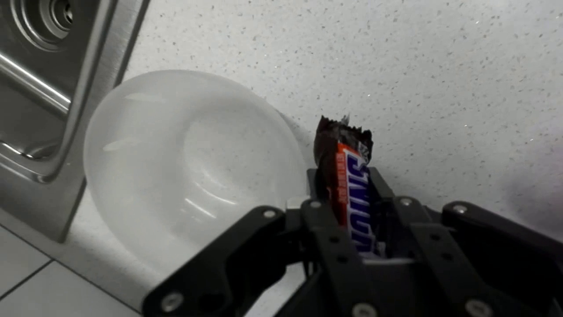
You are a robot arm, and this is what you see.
Operator: I'd like to know the distance between the frosted white bowl at <132, 176> and the surface at <116, 173>.
Robot: 15 millimetres.
Operator: how far away is the surface at <50, 177> from the camera in this shot
A. 409 millimetres
B. 707 millimetres
Robot: A
Operator: The surface at <116, 173> — depth?
A. 620 millimetres
B. 317 millimetres
C. 83 millimetres
D. 162 millimetres
Robot: B
